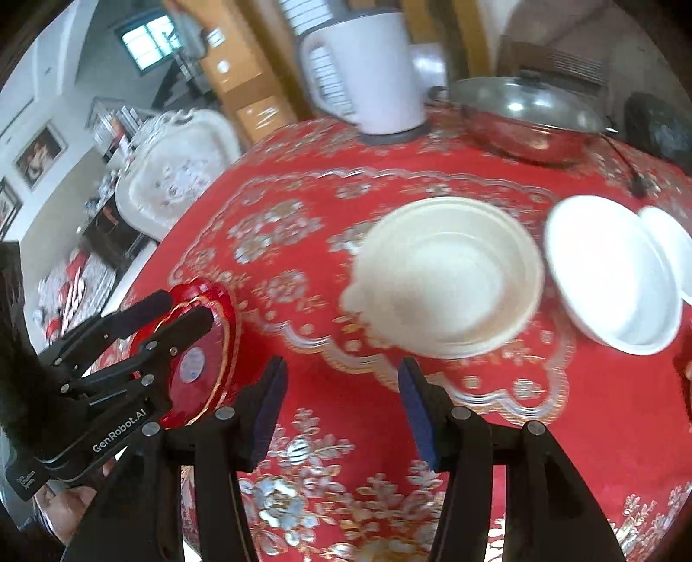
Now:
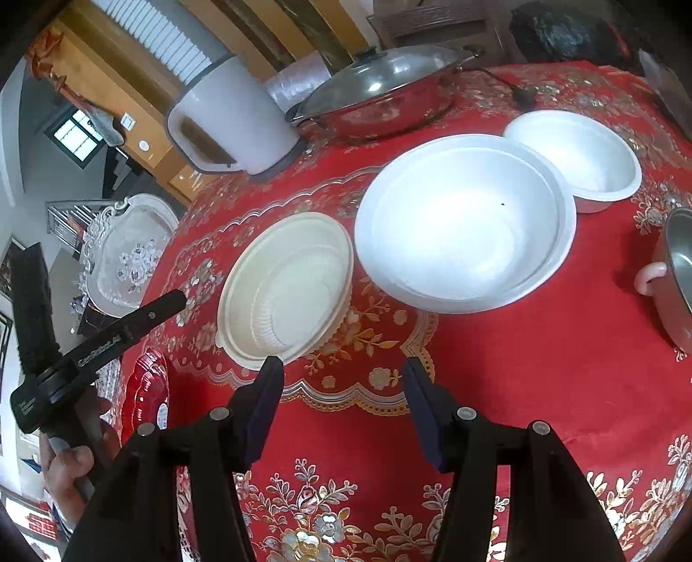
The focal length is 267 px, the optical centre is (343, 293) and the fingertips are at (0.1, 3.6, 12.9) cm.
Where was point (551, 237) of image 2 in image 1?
[661, 321]
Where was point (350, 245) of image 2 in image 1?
[537, 256]
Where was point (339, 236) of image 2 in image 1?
[520, 241]
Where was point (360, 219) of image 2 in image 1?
[552, 236]
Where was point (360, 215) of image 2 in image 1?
[552, 233]
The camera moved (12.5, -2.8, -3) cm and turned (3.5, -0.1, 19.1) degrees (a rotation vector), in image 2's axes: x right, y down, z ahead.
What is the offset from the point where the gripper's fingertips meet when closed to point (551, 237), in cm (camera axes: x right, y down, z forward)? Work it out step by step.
Match in image 1: (661, 321)
Lens distortion: too large to triangulate
Depth ≈ 11.8 cm
Right of the camera ≈ 12.1 cm
Down from the camera ≈ -3.2 cm
From the fingertips = (right, down, depth) − fingertips = (12.1, -3.2, 11.8) − (0.1, 3.6, 12.9) = (12.0, -6.8, -1.1) cm
If I closed now, would that point be between the fingertips? no
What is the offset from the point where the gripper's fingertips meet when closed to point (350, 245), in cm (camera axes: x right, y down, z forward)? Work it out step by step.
Match in image 1: (537, 256)
Lens distortion: too large to triangulate
Depth ≈ 19.0 cm
Right of the camera = (x − centre x) × depth / focal length = (350 − 343) × 19.0 / 267 = 0.5 cm
Down from the camera = (y − centre y) × depth / focal length = (245 − 293) × 19.0 / 267 = -3.4 cm
From the fingertips = (right, down, depth) − fingertips = (0.5, -3.4, 19.0) − (0.1, 3.6, 12.9) = (0.4, -7.0, 6.1) cm
If I closed now, would that point be between the fingertips? no
